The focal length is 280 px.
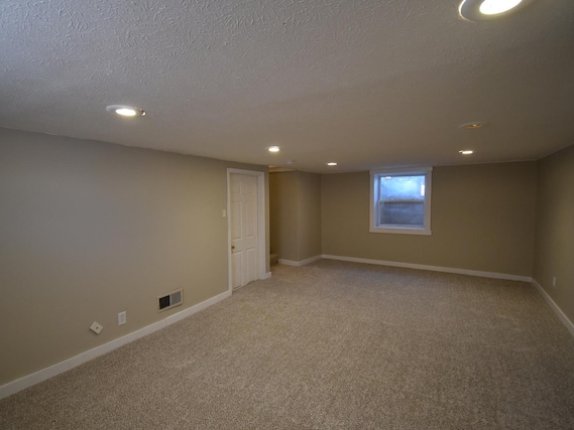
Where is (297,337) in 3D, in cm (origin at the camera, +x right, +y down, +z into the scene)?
(10, 134, 307)

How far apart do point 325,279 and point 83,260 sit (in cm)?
376

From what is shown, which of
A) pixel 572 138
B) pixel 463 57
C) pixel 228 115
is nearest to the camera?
pixel 463 57

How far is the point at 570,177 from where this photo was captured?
11.0 ft

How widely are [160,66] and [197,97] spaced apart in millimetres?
357

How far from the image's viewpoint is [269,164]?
15.7 feet

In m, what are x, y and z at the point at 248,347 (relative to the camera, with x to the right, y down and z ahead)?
(-0.40, 1.36, 2.87)

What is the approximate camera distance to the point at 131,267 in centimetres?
297

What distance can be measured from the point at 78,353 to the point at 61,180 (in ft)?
5.26

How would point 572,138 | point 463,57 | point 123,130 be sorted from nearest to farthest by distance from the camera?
point 463,57 → point 123,130 → point 572,138

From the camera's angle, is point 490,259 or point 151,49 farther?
point 490,259

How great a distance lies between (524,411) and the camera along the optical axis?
2054 mm

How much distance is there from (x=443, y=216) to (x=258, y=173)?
3631 millimetres

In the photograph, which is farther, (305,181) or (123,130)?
(305,181)

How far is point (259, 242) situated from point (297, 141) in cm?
268

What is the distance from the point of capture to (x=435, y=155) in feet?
13.3

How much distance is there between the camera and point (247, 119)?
1.99m

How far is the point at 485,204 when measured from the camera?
5.19 m

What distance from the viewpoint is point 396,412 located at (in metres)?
2.04

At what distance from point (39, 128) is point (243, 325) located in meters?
2.74

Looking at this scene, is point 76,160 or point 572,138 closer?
point 76,160

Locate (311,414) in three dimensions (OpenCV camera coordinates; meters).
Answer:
(0.17, 1.41, 2.01)

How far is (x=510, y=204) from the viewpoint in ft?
16.4
